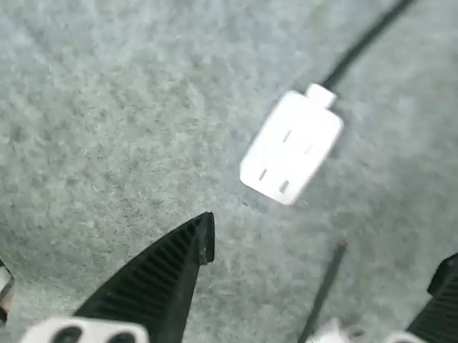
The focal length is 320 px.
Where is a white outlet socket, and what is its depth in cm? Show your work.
Position in the image: (290, 147)
Edges: (261, 193), (326, 89)
Apparent size = sqrt((326 - 261)**2 + (193 - 89)**2) = 123 px
Real size ~ 5.8 cm
Depth = focal length * real size / apparent size = 320 * 5.8 / 123 = 15.1 cm
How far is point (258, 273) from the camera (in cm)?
21.6
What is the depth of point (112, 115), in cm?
17.4
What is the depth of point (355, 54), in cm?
15.0
